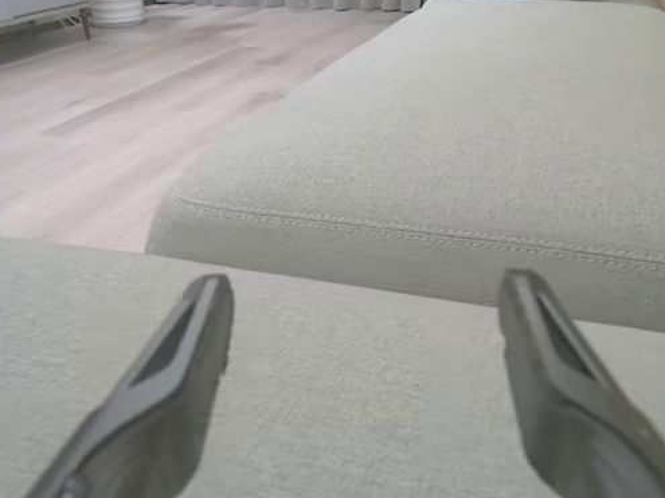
Which is the closer of the two, point <63, 59> or point <198, 410>? Answer in a sentence. -> That would be point <198, 410>.
Is the camera closer to point <642, 333> than to point <272, 82>? Write 1 for yes and 0 for no. -> 1
How far from point <198, 410> is point <63, 59>? Tell me briefly. -> Straight line: 2.91 m.
Depth to point <255, 77>, please. Answer in a sentence. -> It's 2.31 m away.
2 m — is point <519, 11> closer than that to the camera? Write 1 for yes and 0 for no. -> 1
